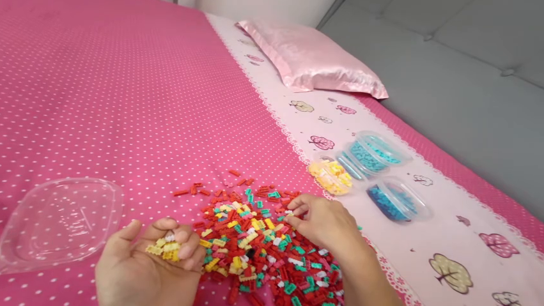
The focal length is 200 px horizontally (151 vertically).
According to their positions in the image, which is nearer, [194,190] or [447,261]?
[194,190]

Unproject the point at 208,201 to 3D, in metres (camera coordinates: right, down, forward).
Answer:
(-0.092, 0.092, 0.273)

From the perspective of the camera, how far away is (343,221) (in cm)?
23.4

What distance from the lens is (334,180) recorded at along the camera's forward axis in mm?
390

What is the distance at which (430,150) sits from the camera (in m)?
0.747

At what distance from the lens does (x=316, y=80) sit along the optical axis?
0.815 meters

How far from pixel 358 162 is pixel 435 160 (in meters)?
0.407

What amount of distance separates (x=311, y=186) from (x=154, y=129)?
1.039 ft

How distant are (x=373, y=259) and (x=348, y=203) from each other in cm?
22.5

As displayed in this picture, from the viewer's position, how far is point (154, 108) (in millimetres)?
402

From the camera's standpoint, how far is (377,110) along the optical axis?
2.898ft

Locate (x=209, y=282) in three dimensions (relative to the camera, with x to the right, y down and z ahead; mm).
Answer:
(-68, 188, 190)

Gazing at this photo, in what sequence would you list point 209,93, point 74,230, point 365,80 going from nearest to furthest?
point 74,230 < point 209,93 < point 365,80

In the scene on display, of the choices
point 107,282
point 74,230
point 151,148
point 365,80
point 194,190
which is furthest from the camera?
point 365,80

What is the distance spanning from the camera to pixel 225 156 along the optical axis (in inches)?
14.50

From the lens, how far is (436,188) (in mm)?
555

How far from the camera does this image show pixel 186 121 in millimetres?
406

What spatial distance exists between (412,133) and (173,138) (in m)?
0.838

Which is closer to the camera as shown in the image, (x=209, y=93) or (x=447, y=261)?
(x=447, y=261)

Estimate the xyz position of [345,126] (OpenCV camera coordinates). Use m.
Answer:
(0.230, -0.104, 0.678)

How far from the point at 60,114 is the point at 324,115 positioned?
0.632 metres

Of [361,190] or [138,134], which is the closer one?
[138,134]

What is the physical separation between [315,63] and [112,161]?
77.1 centimetres
